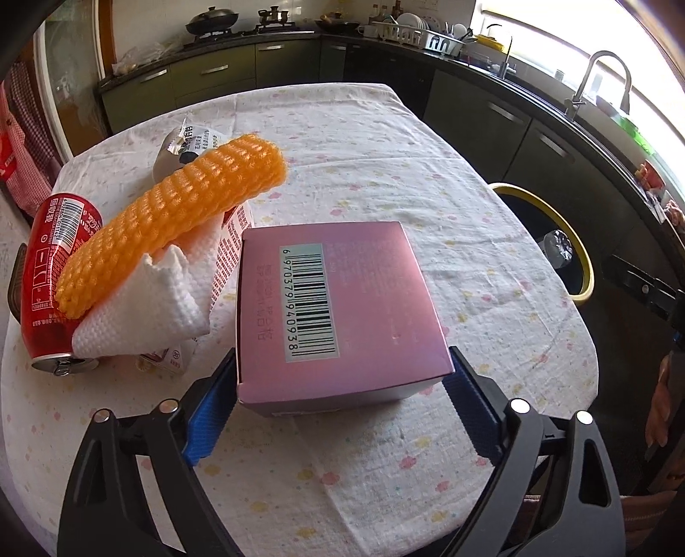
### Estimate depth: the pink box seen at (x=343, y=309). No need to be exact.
4 inches

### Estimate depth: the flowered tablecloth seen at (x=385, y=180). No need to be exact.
9 inches

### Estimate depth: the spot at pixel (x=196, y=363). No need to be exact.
5 inches

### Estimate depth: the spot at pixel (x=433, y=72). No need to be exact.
26 inches

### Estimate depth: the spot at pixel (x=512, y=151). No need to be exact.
23 inches

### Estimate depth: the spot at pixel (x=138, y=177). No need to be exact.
9 inches

